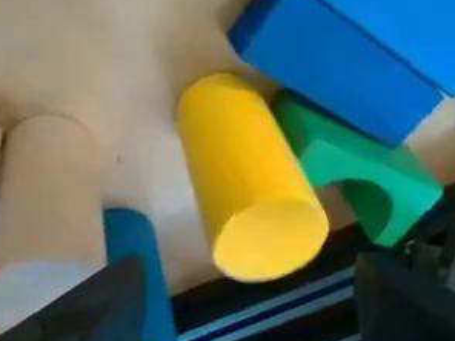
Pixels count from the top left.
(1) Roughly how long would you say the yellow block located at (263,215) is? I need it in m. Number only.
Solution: 0.063
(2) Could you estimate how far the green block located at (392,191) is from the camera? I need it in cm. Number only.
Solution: 17.1
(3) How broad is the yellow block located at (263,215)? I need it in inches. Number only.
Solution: 1.1
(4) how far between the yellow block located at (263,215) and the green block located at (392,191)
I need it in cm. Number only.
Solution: 6.8
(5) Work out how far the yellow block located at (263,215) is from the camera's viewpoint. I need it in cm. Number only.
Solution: 12.5
